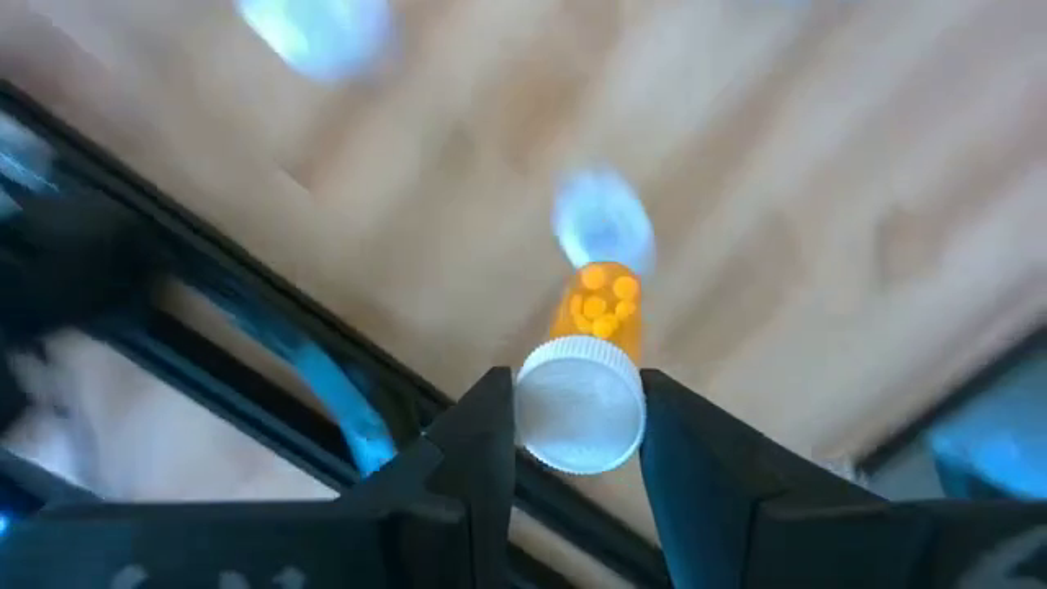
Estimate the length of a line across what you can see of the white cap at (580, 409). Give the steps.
Physical size ≈ 2.7 cm
Endpoints: (580, 336), (580, 473)
Apparent size = 473 - 336 = 137 px
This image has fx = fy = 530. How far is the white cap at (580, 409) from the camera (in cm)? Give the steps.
Depth = focal length * physical size / apparent size = 530 * 2.7 / 137 = 10.4 cm
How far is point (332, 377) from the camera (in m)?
0.271
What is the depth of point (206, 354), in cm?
29.0
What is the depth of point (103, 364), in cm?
29.6
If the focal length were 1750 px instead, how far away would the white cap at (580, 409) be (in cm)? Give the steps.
Depth = focal length * physical size / apparent size = 1750 * 2.7 / 137 = 34.5 cm
